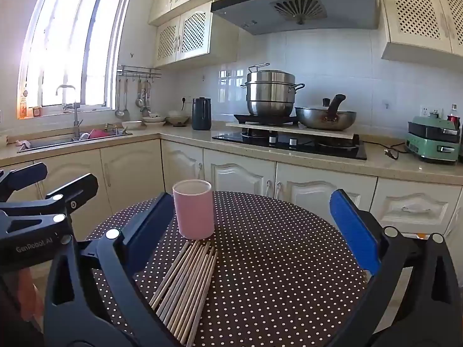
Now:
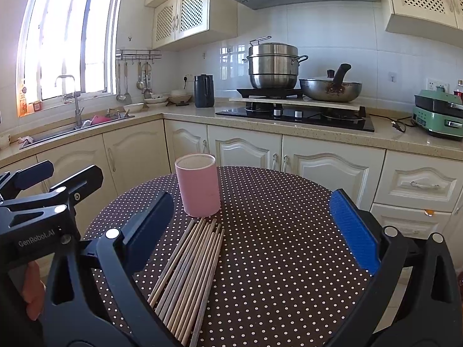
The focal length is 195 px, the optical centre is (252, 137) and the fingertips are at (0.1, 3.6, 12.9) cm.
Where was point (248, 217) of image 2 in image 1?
[240, 241]
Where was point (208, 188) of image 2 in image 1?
[203, 212]
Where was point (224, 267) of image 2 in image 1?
[216, 287]
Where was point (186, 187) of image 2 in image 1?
[182, 210]
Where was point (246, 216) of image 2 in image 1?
[238, 241]
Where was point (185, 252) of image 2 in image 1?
[179, 272]
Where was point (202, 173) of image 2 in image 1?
[198, 199]
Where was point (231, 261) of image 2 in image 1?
[224, 282]
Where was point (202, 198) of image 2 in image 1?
[196, 221]
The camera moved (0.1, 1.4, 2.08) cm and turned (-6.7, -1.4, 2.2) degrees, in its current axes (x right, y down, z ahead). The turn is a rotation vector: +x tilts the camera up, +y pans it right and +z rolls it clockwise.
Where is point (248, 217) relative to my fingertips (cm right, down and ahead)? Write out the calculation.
In image 1: (240, 241)
Lens distortion: too large to triangulate
Depth by eye ≈ 36.5 cm
Right of the camera ≈ -0.9 cm
Down from the camera ≈ 15.9 cm
Offset = (right, down, depth) − fingertips = (-0.9, 15.9, 36.5) − (0.1, 3.6, 12.9) = (-1.0, 12.3, 23.6) cm
Between the fingers? no
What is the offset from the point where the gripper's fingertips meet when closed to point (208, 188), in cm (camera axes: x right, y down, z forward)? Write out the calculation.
In image 1: (203, 212)
Lens distortion: small
Corrected for the turn = (203, 212) rotated by (6.7, 1.4, -2.2) degrees = (212, 188)
Disparity in x = 212 − 208 = 4 px, too small to triangulate
Depth by eye ≈ 35.1 cm
Right of the camera ≈ -8.3 cm
Down from the camera ≈ 9.7 cm
Offset = (right, down, depth) − fingertips = (-8.3, 9.7, 35.1) − (0.1, 3.6, 12.9) = (-8.4, 6.1, 22.2) cm
Between the fingers? no
